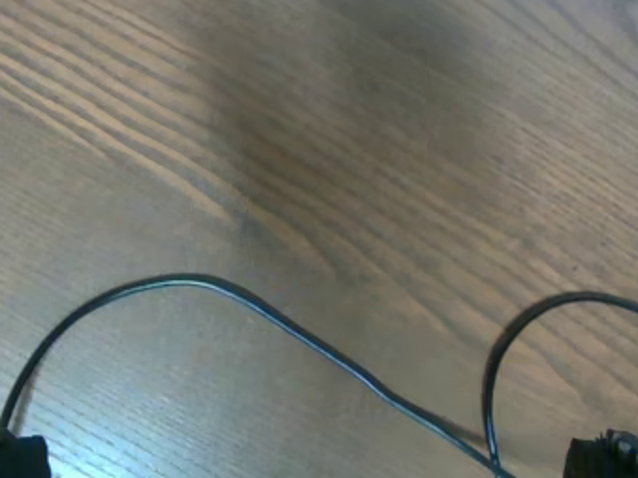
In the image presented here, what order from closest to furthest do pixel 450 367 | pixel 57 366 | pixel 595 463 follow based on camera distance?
pixel 595 463 < pixel 57 366 < pixel 450 367

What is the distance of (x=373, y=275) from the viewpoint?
0.344 m

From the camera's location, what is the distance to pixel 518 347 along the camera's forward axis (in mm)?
353

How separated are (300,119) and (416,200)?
8.2 cm

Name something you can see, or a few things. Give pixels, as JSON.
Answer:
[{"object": "cable", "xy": [326, 350]}]

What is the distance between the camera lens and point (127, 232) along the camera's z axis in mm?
323

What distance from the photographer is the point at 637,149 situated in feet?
1.277

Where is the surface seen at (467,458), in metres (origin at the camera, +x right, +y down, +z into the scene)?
(0.082, 0.121, 0.336)

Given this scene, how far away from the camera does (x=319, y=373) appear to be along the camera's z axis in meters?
0.329

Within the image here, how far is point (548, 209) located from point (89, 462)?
29.3cm

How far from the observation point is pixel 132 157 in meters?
0.330

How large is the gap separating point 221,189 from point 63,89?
0.101 m

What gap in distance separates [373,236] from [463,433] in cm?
12.1

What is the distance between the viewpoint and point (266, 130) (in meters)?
0.346

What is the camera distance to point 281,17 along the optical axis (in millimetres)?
360

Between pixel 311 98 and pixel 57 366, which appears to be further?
pixel 311 98

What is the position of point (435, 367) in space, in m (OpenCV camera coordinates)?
(0.065, 0.072, 0.342)

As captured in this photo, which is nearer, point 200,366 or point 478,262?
point 200,366
